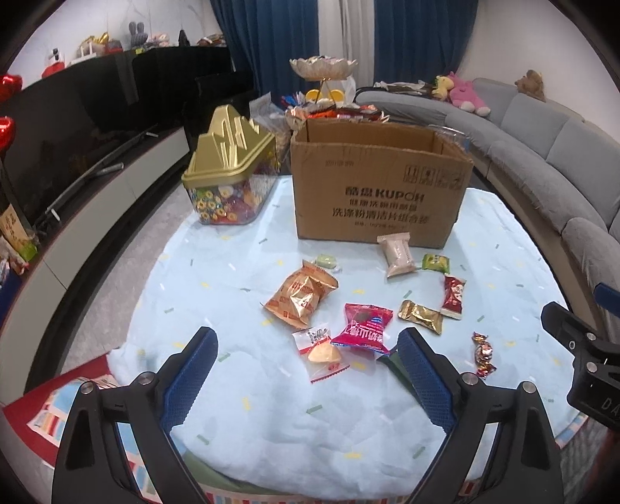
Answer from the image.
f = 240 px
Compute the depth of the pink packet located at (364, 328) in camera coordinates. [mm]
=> 223
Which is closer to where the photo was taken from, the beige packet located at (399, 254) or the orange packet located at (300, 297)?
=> orange packet
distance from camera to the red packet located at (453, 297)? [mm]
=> 252
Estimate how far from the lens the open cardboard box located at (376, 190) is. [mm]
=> 279
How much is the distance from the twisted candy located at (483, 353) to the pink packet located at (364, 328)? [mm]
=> 149
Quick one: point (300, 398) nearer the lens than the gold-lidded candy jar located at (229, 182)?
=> yes
